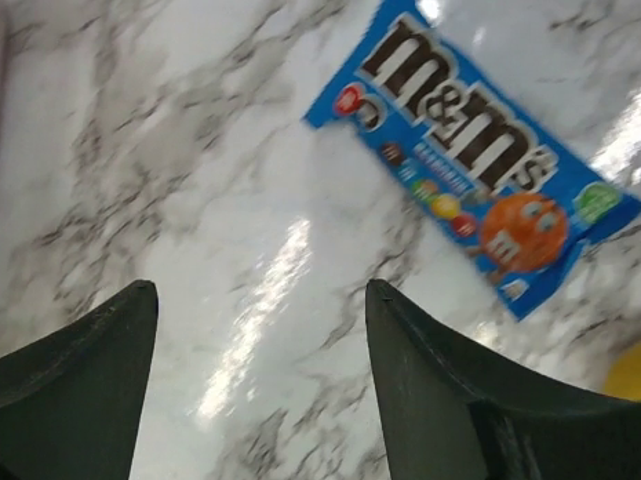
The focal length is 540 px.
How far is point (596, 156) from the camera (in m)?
0.210
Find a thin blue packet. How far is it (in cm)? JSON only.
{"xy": [512, 196], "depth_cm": 20.2}
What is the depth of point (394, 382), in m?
0.110
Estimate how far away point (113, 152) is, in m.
0.261
